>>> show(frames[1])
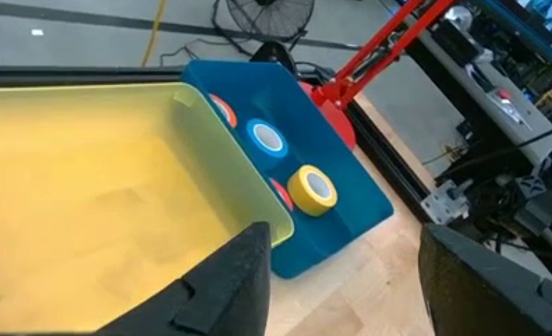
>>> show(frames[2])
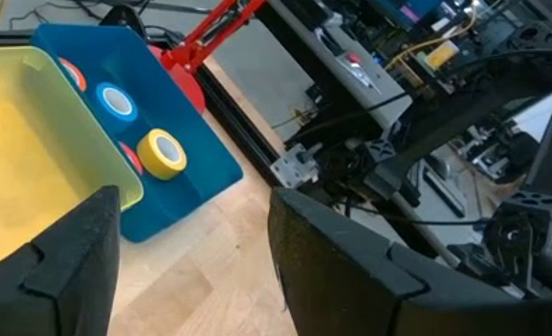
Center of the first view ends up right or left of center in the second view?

Left.

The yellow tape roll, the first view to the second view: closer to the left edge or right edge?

Left edge.

